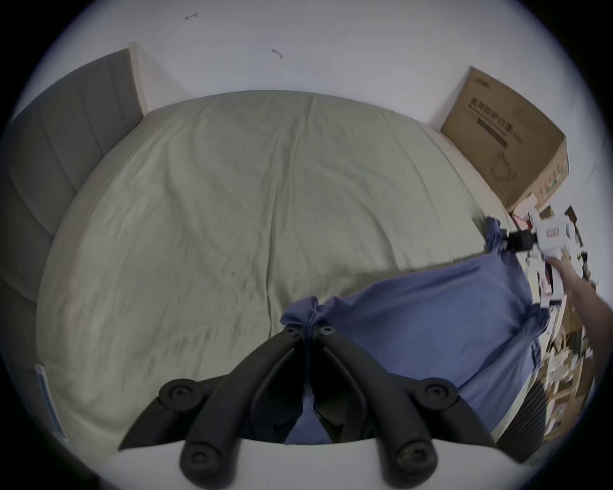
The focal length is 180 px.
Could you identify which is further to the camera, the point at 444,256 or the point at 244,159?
the point at 244,159

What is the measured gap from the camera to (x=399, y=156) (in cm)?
35.8

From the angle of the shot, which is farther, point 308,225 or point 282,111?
point 282,111

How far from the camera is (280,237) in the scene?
0.201 m

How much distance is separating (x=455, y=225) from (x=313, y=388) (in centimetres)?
35.7

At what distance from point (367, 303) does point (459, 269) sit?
0.589ft

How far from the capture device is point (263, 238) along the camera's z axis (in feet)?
0.649

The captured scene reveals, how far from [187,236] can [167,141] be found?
1.020 feet

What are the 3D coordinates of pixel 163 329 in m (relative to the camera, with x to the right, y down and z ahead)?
(-0.141, 0.082, 0.130)

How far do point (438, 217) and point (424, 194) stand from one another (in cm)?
5.5

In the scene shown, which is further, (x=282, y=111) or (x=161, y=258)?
(x=282, y=111)

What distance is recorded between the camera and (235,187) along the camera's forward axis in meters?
0.232

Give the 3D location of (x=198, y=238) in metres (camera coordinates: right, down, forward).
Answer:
(-0.124, -0.009, 0.185)

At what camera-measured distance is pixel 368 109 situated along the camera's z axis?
1.810 feet

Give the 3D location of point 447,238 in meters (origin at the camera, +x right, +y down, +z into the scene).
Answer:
(0.238, -0.013, 0.248)

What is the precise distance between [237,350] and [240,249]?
102 millimetres

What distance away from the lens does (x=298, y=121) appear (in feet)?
1.222

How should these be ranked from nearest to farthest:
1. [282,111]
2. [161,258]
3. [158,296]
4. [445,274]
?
[158,296], [161,258], [445,274], [282,111]

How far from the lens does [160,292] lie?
147 millimetres

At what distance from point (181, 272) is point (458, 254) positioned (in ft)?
1.296

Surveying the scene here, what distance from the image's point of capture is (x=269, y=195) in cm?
23.1

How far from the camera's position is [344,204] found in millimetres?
241

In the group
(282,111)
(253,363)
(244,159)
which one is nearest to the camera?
(253,363)
